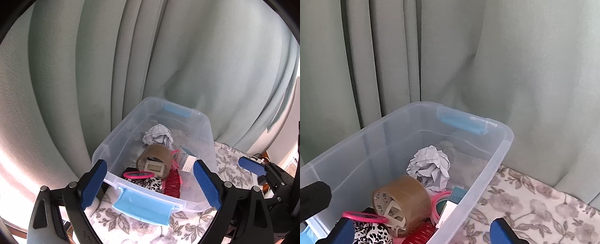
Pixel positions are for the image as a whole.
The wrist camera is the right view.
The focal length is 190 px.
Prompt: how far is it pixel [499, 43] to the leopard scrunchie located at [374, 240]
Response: 373 mm.

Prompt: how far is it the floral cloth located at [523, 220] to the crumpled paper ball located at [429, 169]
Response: 212 mm.

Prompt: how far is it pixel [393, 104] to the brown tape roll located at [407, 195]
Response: 217 mm.

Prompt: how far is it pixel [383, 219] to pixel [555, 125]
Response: 343 mm.

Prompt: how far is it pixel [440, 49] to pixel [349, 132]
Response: 251 mm.

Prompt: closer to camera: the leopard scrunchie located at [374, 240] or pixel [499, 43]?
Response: The leopard scrunchie located at [374, 240].

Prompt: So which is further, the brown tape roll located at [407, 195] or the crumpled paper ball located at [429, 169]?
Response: The crumpled paper ball.

